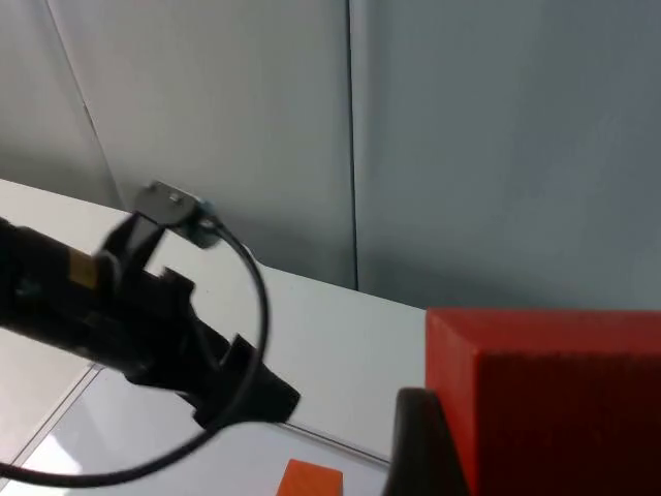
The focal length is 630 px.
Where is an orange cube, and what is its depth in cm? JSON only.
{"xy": [311, 481], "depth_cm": 54.1}
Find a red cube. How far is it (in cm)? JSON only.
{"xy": [547, 397], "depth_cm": 8.3}
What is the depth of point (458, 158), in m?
0.66
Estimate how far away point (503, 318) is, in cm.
11.5
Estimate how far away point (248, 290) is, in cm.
79.2
